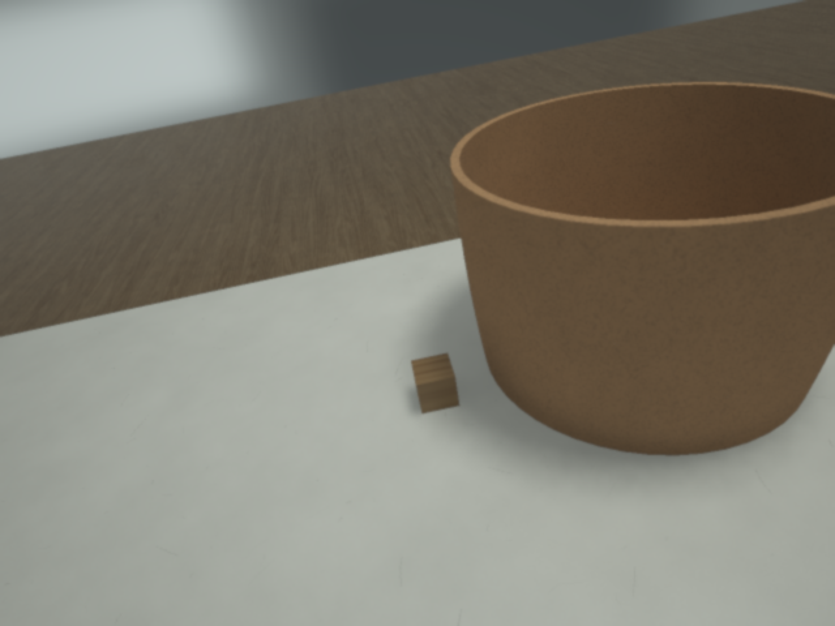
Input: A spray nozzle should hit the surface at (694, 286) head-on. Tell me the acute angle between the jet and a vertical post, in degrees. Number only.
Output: 89
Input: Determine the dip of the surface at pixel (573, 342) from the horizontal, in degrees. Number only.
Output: 87
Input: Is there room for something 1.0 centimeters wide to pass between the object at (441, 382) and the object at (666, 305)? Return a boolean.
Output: true
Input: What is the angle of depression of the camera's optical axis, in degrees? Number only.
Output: 34
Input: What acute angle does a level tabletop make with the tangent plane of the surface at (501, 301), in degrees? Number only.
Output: 87
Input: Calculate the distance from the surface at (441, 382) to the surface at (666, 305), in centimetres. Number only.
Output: 12.2
